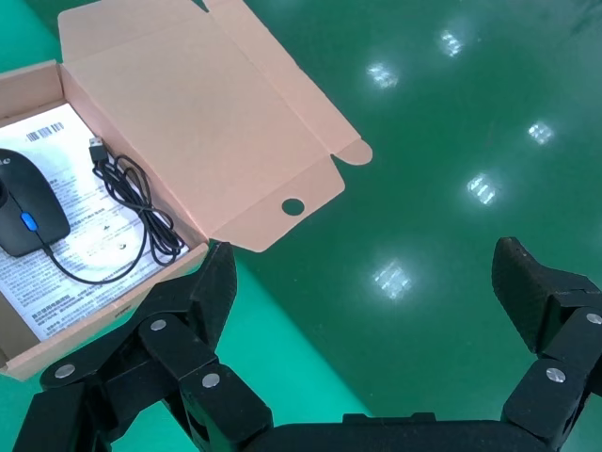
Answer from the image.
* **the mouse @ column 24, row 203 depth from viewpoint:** 38.4 centimeters
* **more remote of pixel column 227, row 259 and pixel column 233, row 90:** Pixel column 233, row 90
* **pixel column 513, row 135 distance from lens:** 58.9 centimeters
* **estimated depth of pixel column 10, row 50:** 48.0 centimeters
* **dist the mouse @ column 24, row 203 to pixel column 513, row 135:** 60.9 centimeters
